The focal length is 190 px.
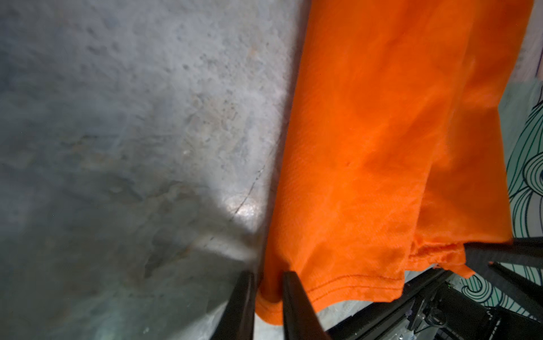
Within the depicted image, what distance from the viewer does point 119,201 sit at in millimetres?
59

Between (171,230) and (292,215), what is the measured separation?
0.169 ft

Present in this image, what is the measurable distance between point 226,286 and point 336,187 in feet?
0.235

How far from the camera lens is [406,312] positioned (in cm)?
26.3

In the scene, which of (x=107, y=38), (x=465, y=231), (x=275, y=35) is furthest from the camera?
(x=465, y=231)

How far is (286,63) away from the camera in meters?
0.078

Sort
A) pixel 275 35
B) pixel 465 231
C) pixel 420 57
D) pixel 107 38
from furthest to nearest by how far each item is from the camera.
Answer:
pixel 465 231 > pixel 420 57 > pixel 275 35 > pixel 107 38

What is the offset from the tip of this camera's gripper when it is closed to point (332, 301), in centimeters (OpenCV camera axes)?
(4.3, 3.0, 3.3)

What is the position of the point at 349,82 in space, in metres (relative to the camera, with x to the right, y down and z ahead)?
(0.038, -0.039, 0.089)

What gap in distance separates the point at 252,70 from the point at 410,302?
34.4cm

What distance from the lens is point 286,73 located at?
7.9 cm

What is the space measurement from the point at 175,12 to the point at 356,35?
0.073m

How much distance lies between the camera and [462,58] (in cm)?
11.5

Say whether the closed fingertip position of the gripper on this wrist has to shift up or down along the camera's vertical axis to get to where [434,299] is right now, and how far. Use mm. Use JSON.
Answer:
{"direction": "down", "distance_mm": 154}

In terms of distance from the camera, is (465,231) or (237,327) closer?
(237,327)

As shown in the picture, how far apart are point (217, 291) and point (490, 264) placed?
0.223 metres

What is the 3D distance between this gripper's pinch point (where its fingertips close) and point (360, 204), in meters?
0.069

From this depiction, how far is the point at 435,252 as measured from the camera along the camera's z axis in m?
0.172

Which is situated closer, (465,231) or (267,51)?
(267,51)

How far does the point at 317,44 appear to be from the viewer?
7.7 centimetres

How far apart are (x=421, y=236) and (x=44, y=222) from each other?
228 millimetres

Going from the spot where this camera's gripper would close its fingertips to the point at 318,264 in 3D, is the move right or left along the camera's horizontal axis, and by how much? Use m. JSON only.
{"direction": "right", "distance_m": 0.030}

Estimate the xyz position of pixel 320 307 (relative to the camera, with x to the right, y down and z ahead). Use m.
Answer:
(0.033, 0.080, 0.121)

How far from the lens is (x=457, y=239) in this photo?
6.41 inches

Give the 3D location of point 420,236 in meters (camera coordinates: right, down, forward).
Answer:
(0.133, 0.052, 0.165)

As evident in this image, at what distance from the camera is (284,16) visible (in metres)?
0.072

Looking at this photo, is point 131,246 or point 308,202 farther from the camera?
point 308,202
